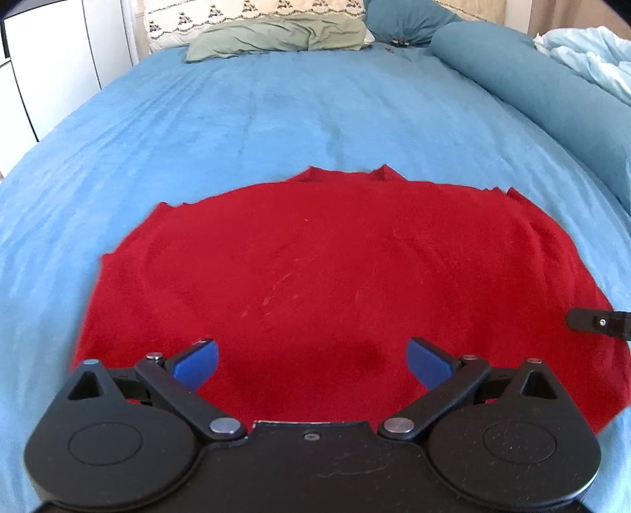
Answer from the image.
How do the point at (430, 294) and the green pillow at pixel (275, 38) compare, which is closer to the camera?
The point at (430, 294)
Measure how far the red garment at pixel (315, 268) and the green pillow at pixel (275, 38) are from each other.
~37.3 in
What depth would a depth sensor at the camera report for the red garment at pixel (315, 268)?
~7.5 in
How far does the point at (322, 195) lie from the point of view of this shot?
~9.4 in
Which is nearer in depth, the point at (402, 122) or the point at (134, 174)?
The point at (134, 174)
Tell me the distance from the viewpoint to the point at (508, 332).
~6.3 in
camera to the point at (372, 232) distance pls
~8.3 in
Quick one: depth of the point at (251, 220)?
~8.7 in
